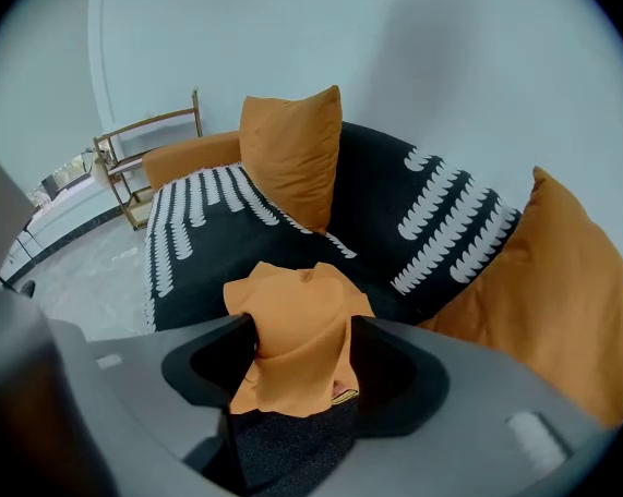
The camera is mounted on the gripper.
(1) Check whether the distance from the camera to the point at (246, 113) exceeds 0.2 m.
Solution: Yes
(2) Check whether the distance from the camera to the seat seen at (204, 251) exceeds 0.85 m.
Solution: No
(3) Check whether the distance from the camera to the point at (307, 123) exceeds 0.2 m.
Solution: Yes
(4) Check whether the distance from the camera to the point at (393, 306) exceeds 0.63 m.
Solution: No
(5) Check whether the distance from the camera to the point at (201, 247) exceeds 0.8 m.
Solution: No
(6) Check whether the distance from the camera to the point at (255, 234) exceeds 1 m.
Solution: No
